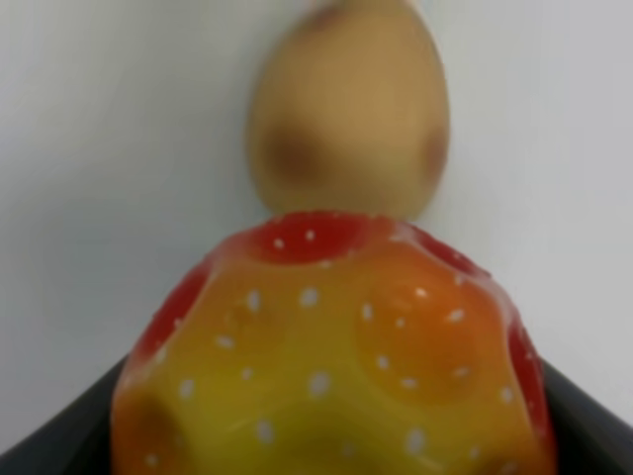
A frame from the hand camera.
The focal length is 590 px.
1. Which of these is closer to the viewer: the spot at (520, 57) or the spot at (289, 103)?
The spot at (289, 103).
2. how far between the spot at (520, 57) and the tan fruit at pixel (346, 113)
Approx. 9.0 centimetres.
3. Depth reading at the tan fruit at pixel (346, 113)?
Approx. 15.6 centimetres.
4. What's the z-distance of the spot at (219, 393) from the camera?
Approx. 7.3 centimetres.
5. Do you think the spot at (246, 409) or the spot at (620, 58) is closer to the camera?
The spot at (246, 409).
